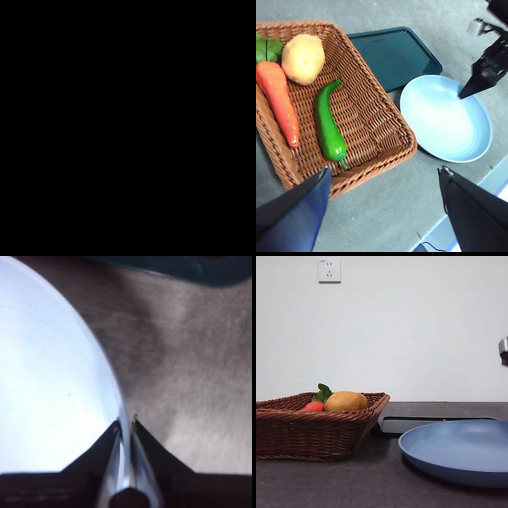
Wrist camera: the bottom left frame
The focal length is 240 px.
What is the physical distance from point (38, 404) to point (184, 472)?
11.1 cm

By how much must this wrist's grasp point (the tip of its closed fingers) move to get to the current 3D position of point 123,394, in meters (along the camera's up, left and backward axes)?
(0.018, 0.001, -0.011)

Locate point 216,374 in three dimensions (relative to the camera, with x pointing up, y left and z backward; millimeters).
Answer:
(4, -48, -127)

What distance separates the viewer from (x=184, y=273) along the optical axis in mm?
112

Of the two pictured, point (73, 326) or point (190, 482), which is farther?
point (73, 326)

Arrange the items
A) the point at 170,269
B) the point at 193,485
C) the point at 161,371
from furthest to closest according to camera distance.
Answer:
the point at 161,371, the point at 170,269, the point at 193,485

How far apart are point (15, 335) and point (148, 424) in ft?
0.32

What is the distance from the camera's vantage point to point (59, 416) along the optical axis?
0.15m

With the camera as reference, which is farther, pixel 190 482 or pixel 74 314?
pixel 74 314

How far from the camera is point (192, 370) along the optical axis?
12.9 cm

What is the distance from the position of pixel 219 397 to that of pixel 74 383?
0.08 metres

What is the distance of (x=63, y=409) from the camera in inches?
5.96

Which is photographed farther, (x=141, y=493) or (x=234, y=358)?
(x=234, y=358)

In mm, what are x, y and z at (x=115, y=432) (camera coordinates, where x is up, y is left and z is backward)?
(-24, 5, -112)

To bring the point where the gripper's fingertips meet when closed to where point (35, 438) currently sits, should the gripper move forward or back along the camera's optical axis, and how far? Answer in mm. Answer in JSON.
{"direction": "forward", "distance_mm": 32}

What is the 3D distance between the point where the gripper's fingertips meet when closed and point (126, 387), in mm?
24

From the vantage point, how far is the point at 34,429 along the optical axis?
0.538 ft

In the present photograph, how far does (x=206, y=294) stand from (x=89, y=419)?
0.10 m

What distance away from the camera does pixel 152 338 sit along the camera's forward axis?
12.9 centimetres

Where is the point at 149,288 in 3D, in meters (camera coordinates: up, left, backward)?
(0.048, -0.012, -0.121)

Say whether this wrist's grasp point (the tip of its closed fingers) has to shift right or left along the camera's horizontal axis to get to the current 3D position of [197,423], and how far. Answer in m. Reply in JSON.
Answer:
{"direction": "right", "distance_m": 0.042}

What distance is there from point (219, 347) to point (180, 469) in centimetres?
6.9

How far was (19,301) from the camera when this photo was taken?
13.6cm

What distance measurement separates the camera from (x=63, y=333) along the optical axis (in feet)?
0.44

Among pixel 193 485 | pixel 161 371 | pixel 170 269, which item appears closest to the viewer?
pixel 193 485

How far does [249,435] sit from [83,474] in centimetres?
11.0

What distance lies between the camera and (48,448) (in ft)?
0.54
